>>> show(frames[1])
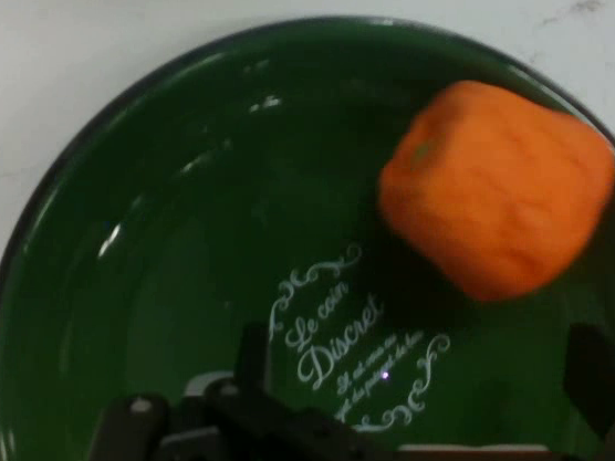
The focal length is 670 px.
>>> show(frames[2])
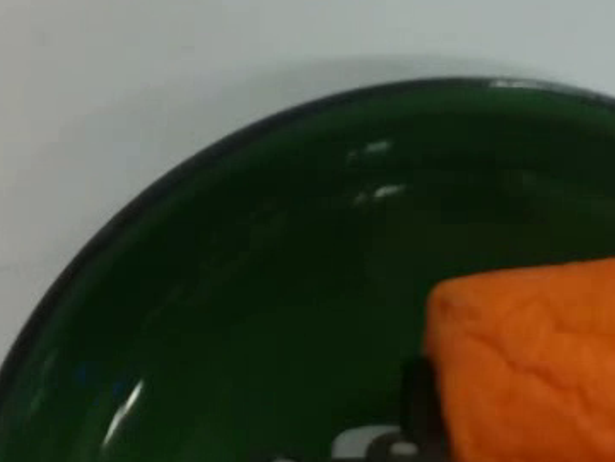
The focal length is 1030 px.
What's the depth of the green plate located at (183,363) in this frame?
Approximately 10 in
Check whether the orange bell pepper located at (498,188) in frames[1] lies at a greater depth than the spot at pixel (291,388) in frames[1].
No
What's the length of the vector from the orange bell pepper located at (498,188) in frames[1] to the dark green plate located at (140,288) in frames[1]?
Approximately 5 in
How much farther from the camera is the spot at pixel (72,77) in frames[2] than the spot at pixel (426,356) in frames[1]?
2 in
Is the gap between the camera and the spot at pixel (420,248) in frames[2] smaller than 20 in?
Yes
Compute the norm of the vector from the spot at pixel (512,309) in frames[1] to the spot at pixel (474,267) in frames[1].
Approximately 2 in
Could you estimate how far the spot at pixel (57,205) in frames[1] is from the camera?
Approximately 9 in
